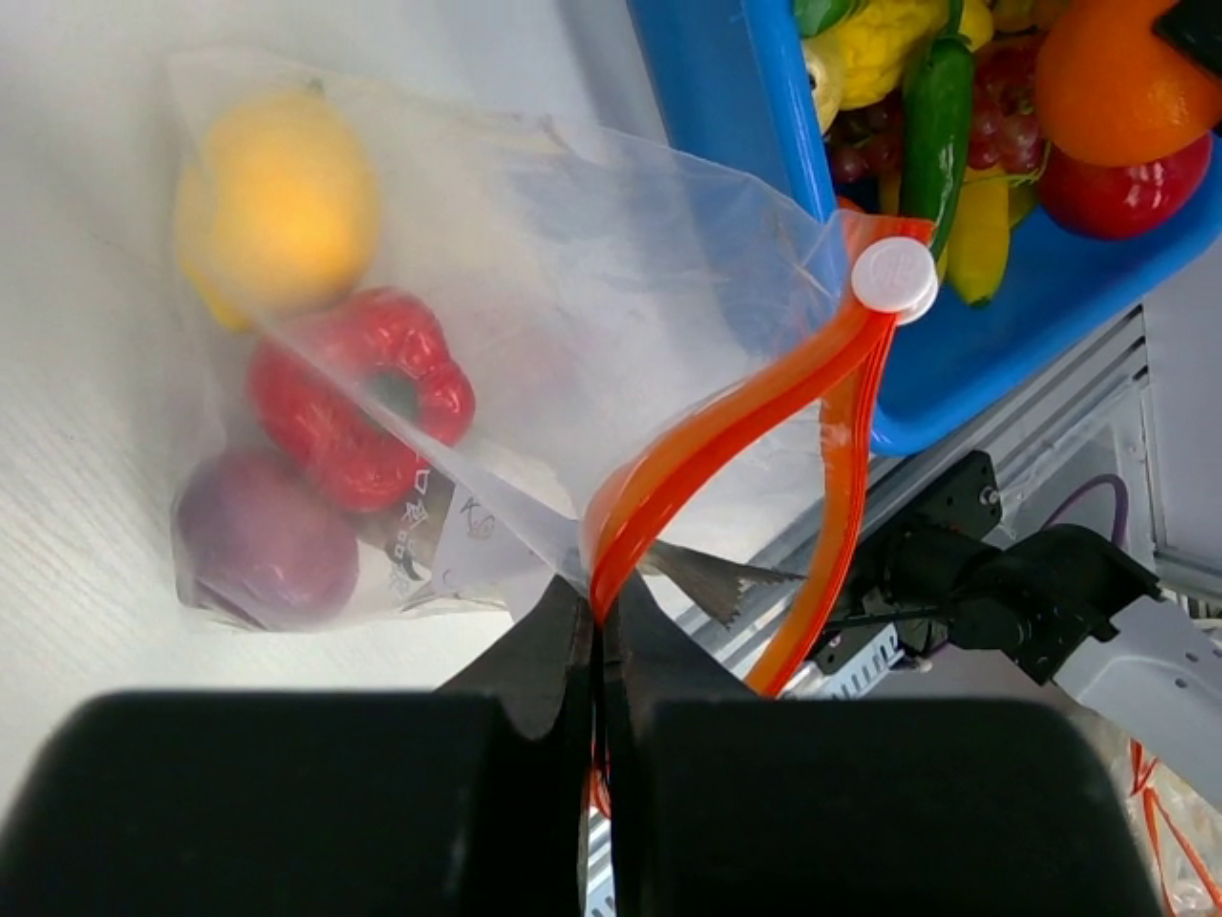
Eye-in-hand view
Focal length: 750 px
distance from the yellow fruit seen at x=277, y=191 to the red pepper seen at x=379, y=342 is roughly 65 mm
The width across the yellow fruit seen at x=277, y=191 works out to 78 mm.
For the purple fruit seen at x=270, y=553, the width is 73 mm.
